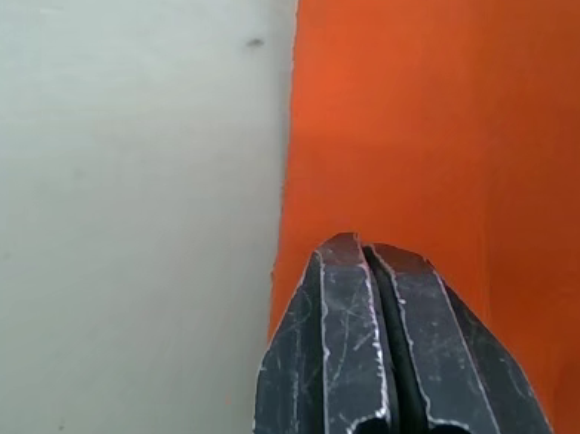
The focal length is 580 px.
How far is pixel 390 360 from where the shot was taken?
6.5 centimetres

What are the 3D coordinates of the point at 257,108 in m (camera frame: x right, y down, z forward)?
(-0.007, -0.023, 0.120)

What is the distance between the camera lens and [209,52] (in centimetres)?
12.6

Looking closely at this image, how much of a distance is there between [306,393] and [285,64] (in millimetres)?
80

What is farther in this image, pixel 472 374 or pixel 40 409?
pixel 40 409

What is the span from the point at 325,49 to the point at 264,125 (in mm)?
22

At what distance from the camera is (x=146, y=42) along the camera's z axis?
12.8 centimetres

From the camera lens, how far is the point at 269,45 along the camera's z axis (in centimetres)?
12.5

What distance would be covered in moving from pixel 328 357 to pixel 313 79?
7.4 centimetres

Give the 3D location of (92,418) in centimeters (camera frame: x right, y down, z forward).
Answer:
(-3.4, 3.5, 10.4)

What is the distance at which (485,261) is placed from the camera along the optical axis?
10.9cm

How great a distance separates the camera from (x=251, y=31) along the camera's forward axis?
12.6 cm

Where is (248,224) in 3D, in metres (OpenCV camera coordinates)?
(-0.008, 0.001, 0.112)

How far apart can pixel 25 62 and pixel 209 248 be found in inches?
2.39

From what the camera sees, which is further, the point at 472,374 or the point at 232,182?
the point at 232,182

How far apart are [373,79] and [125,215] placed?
0.190 feet

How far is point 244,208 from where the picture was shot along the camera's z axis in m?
0.11

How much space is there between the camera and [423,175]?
11.5cm

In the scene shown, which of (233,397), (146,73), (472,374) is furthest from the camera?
(146,73)

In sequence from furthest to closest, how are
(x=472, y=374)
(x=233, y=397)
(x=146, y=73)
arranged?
(x=146, y=73), (x=233, y=397), (x=472, y=374)

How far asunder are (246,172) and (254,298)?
0.03 metres

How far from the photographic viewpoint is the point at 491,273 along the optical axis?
0.11 metres
